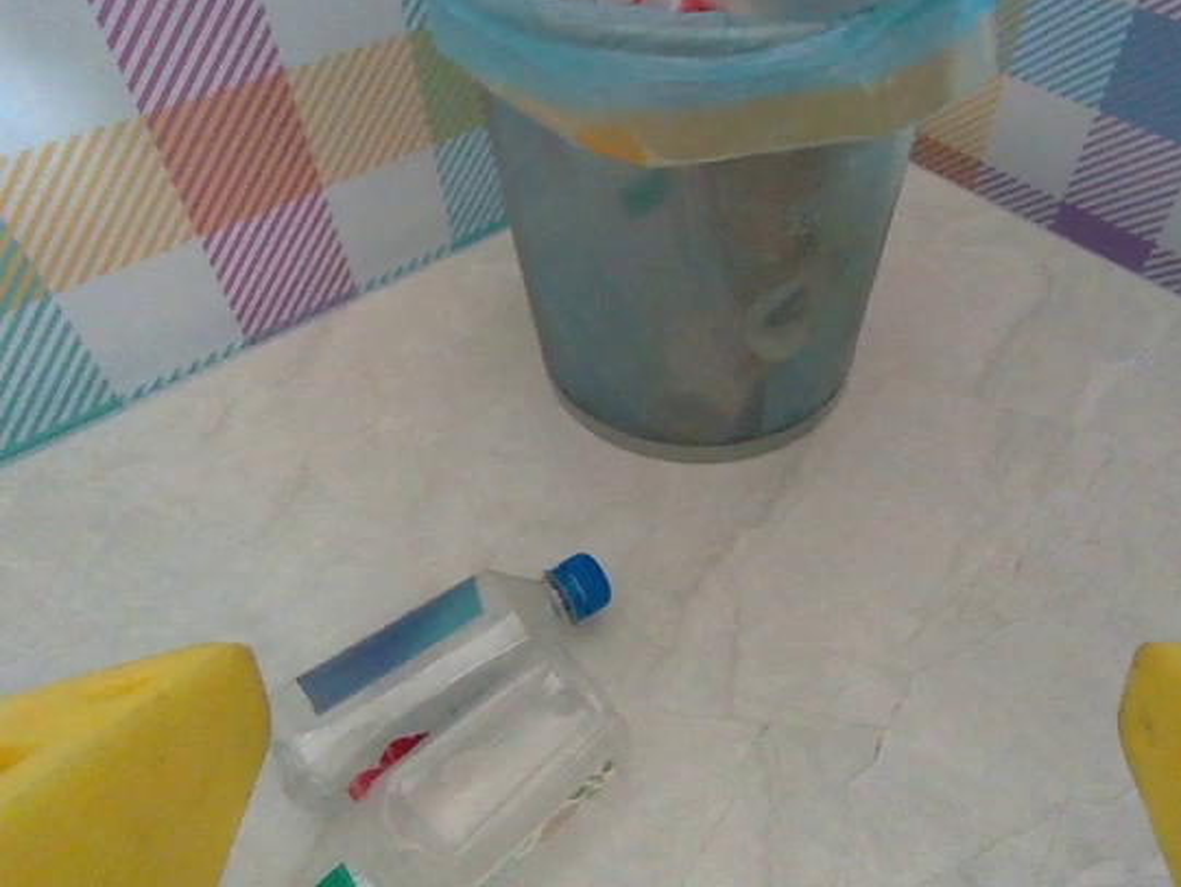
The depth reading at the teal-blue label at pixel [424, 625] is 0.40 meters.
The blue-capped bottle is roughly 0.05 meters across.
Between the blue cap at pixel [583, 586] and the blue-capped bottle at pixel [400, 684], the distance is 0.09 meters.
